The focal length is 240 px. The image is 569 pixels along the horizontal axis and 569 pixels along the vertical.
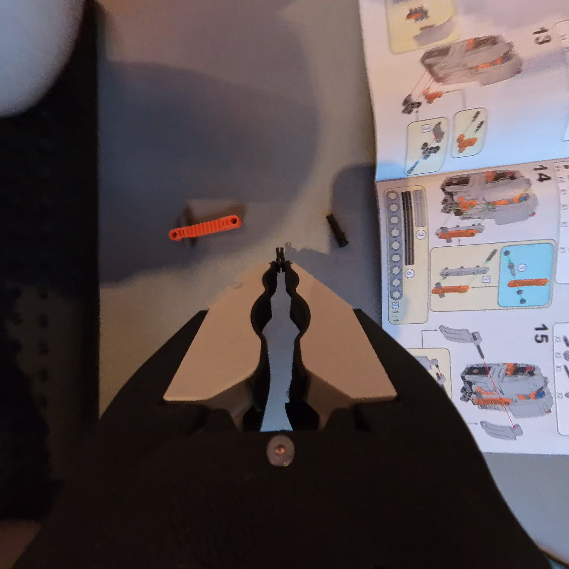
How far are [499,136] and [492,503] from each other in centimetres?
18.2

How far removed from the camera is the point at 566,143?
14.0 cm

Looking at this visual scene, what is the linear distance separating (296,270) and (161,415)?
0.08m

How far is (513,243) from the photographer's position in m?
0.15

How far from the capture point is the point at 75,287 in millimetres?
184

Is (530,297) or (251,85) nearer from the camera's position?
(530,297)

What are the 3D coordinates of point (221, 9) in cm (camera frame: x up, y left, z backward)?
(20.3, 4.6, -17.6)

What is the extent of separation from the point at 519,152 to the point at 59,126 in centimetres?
31.2

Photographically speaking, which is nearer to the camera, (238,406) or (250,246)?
(238,406)

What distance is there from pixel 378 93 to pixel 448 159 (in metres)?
0.06

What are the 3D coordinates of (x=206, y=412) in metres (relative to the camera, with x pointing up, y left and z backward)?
(-0.033, 0.020, -0.062)

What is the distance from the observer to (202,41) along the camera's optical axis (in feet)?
0.59

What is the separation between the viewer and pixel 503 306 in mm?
152

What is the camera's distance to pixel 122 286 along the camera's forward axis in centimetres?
19.4

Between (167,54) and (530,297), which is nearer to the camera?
(530,297)

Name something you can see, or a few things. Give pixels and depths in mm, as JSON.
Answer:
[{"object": "black pin", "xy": [279, 254], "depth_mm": 159}, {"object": "orange beam", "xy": [204, 231], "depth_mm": 177}]

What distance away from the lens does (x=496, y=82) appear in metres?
0.14

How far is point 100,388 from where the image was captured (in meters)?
0.20
